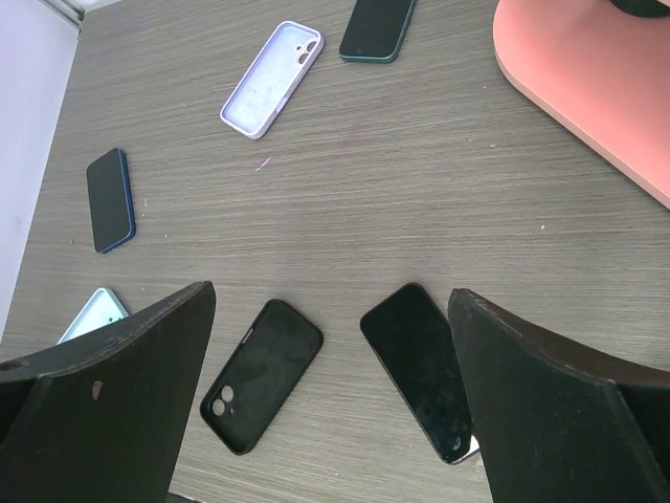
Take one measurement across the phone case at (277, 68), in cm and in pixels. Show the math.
Actual size ≈ 15.4 cm
Opposite edges: (236, 130), (306, 27)
Size in pixels = √((306 - 236)² + (130 - 27)²) = 125 px
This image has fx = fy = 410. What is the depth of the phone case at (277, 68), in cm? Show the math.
Depth = focal length · actual size / size in pixels = 410 · 15.4 / 125 = 50.5 cm
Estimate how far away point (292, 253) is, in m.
0.443
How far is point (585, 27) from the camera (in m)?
0.347
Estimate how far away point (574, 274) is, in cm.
33.4
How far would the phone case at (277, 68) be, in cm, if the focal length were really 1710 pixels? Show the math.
Depth = focal length · actual size / size in pixels = 1710 · 15.4 / 125 = 210.7 cm
